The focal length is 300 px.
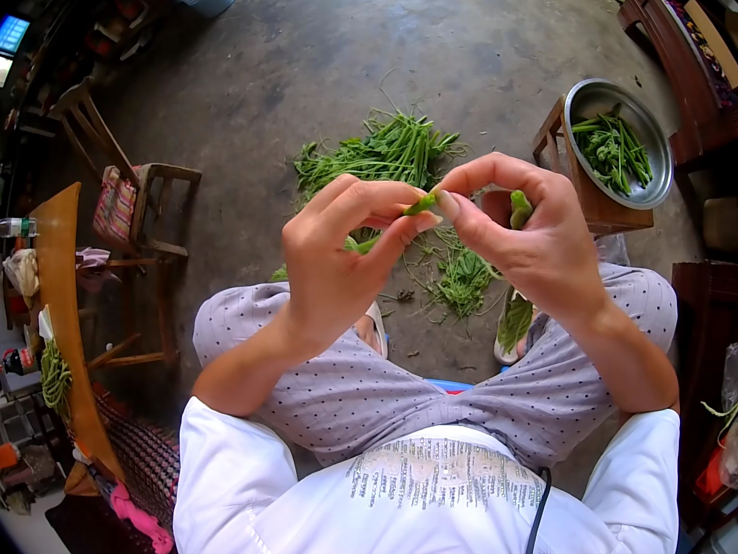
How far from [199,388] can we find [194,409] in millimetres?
26

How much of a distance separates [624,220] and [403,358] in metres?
0.654

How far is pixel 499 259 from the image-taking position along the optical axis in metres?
0.148

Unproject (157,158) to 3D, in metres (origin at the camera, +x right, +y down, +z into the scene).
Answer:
(-0.965, -0.530, 1.017)

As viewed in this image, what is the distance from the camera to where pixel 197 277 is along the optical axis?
3.233 ft

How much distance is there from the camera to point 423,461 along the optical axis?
10.35 inches

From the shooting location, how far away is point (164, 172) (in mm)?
762

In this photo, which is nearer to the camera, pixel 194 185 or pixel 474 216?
pixel 474 216

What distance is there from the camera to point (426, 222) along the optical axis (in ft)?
0.622

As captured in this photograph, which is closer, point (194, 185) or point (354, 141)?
point (354, 141)

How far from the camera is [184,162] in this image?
97.1 centimetres

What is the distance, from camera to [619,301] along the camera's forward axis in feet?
0.857

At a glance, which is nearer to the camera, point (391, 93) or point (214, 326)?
point (214, 326)

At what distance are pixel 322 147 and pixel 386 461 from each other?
2.736 feet

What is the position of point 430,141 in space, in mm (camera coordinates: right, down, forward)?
(159, -358, 717)

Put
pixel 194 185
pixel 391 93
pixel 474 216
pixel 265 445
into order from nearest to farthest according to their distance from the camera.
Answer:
pixel 474 216
pixel 265 445
pixel 391 93
pixel 194 185

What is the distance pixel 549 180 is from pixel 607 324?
96 mm

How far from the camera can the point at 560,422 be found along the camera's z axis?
0.991 feet

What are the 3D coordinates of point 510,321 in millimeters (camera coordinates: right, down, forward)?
(103, 32, 199)

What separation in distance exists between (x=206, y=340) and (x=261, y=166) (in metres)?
0.730

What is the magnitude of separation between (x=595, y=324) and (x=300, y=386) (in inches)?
13.67

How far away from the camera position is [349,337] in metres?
0.473

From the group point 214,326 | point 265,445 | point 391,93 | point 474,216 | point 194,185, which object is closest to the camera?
point 474,216
